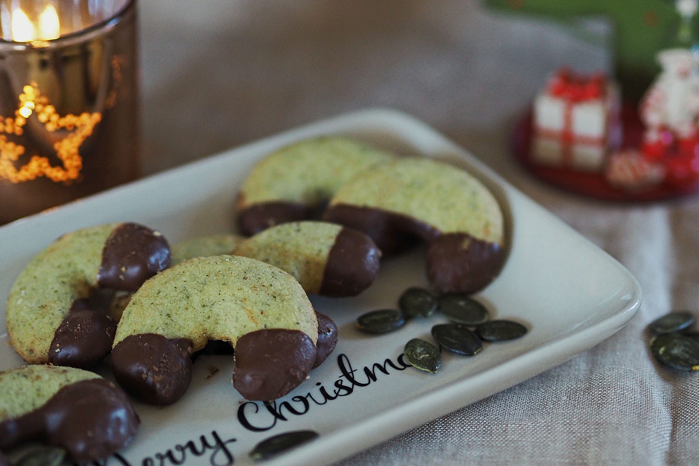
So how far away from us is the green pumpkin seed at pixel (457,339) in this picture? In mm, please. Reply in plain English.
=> Its depth is about 296 mm.
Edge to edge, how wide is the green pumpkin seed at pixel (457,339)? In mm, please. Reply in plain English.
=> Close to 7 mm.
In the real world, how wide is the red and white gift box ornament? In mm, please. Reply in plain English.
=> 30 mm or so.
